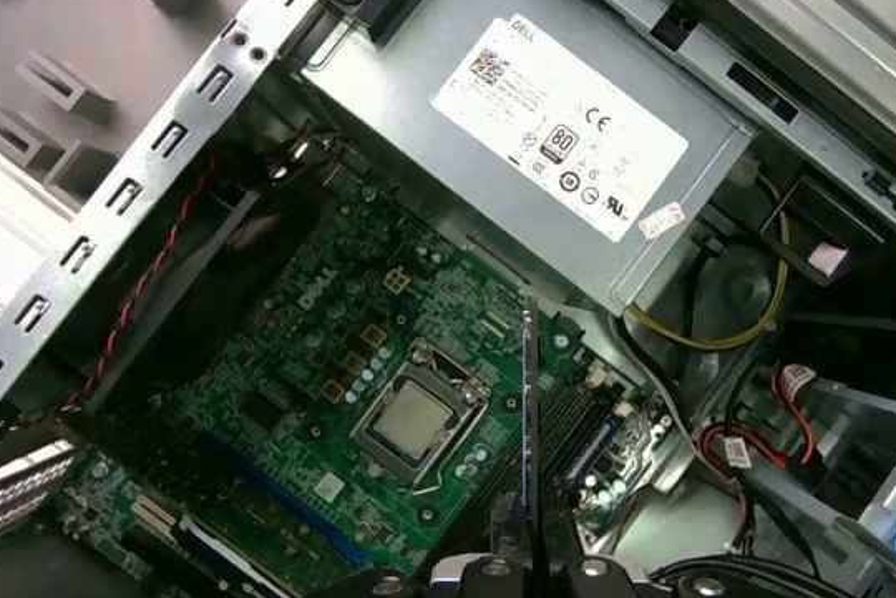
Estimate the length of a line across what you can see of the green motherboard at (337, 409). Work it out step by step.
Real size: about 18.2 cm
Opposite edges: (213, 531), (485, 265)
Apparent size = sqrt((485 - 213)^2 + (531 - 265)^2) = 380 px
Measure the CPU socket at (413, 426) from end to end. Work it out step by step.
Real size: about 5.7 cm
Opposite edges: (382, 466), (449, 381)
Apparent size = sqrt((449 - 382)^2 + (466 - 381)^2) = 108 px
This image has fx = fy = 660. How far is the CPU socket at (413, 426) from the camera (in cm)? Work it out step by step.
Distance = focal length * real size / apparent size = 660 * 5.7 / 108 = 34.8 cm
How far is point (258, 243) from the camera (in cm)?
27.8
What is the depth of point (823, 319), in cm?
33.7
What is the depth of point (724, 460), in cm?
34.0
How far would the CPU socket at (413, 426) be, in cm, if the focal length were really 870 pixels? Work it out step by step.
Distance = focal length * real size / apparent size = 870 * 5.7 / 108 = 45.9 cm
